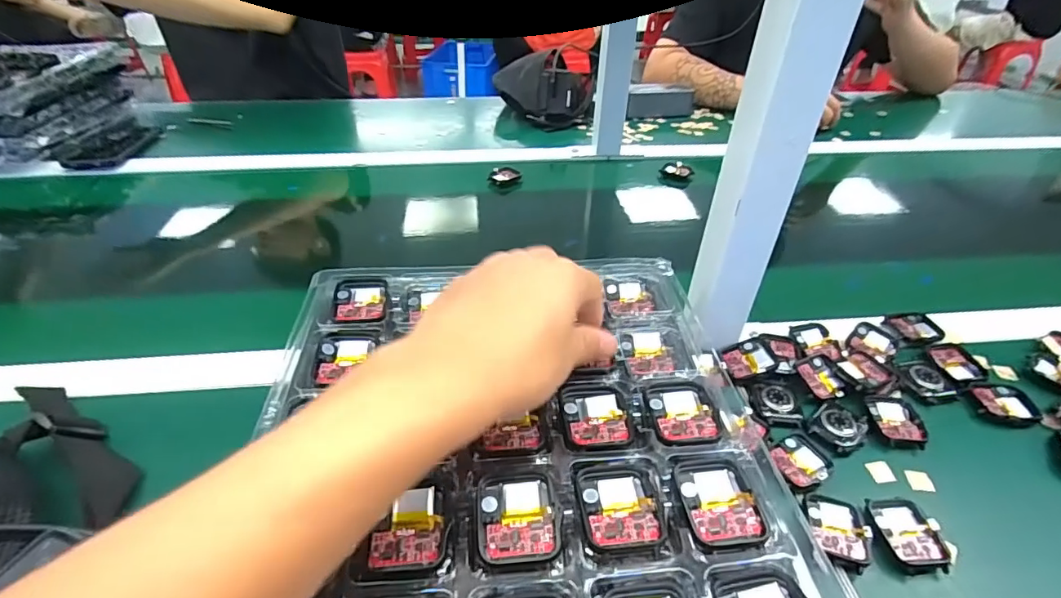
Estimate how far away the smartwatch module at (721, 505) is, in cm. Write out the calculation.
Edges: (707, 463), (734, 545)
Physical size ≈ 4.1 cm
Size in pixels = √((734 − 707)² + (545 − 463)²) = 86 px
Focal length ≈ 510 px
Distance = focal length × physical size / size in pixels = 510 × 4.1 / 86 = 24.3 cm
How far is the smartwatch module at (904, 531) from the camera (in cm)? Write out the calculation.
Edges: (898, 497), (946, 573)
Physical size ≈ 5.8 cm
Size in pixels = √((946 − 898)² + (573 − 497)²) = 90 px
Distance = focal length × physical size / size in pixels = 510 × 5.8 / 90 = 32.9 cm
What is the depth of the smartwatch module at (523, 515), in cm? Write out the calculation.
Edges: (518, 477), (518, 563)
Physical size ≈ 3.9 cm
Size in pixels = 563 − 477 = 86 px
Distance = focal length × physical size / size in pixels = 510 × 3.9 / 86 = 23.1 cm
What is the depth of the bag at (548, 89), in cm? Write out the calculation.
Edges: (493, 84), (592, 84)
Physical size ≈ 17.9 cm
Size in pixels = 592 − 493 = 99 px
Distance = focal length × physical size / size in pixels = 510 × 17.9 / 99 = 92.2 cm
